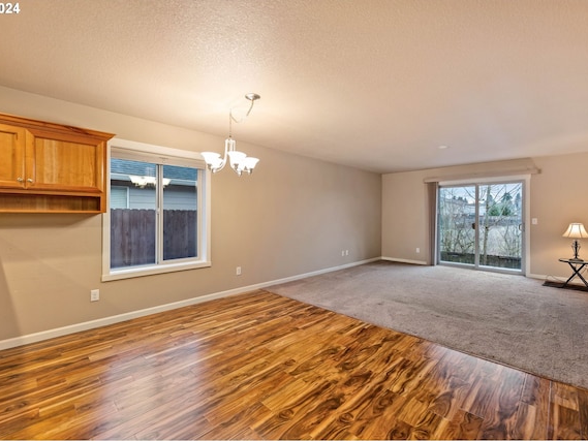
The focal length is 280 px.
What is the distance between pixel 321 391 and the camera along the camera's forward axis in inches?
78.9

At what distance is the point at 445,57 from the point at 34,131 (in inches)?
142

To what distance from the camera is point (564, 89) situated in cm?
241

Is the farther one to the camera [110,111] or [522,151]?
[522,151]

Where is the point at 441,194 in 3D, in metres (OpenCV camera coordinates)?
(3.73, -0.65, 6.78)

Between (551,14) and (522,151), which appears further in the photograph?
(522,151)

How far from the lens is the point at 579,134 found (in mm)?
3735

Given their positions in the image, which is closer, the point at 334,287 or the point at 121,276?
the point at 121,276

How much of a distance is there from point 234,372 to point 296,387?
55 cm

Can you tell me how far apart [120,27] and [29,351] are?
9.69ft

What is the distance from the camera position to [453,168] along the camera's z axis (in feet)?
20.6

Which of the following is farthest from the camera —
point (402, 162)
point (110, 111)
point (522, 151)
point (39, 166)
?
point (402, 162)

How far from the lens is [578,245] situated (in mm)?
4810

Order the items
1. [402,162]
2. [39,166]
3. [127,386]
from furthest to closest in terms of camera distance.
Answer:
[402,162]
[39,166]
[127,386]

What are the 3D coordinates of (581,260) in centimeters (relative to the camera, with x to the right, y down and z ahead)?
(485, 68, 445)

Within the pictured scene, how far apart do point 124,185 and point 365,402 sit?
354 centimetres

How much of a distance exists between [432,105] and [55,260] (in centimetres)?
430

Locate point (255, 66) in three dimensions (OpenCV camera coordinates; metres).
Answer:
(-0.30, -1.22, 2.20)

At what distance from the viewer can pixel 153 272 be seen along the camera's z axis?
11.8ft

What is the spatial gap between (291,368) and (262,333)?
2.48 ft

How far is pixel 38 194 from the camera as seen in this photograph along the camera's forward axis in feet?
9.13

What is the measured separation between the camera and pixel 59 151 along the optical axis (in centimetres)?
279

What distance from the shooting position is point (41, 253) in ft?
9.53
